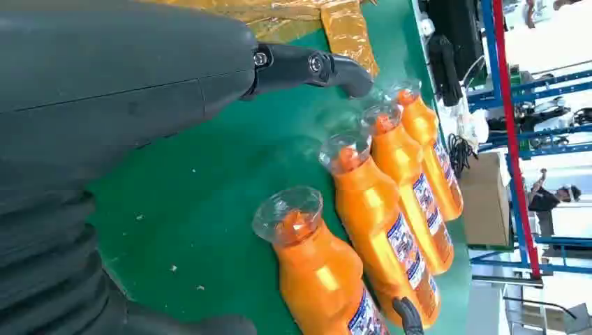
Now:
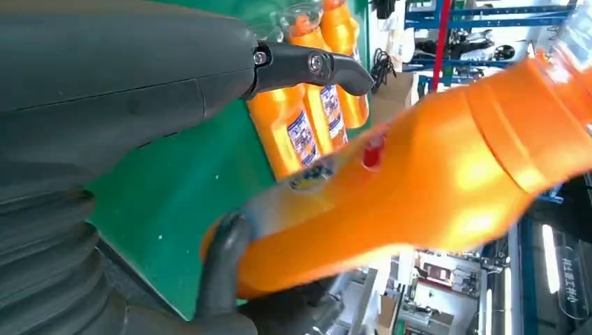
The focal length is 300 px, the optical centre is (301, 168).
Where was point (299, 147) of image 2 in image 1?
[402, 255]
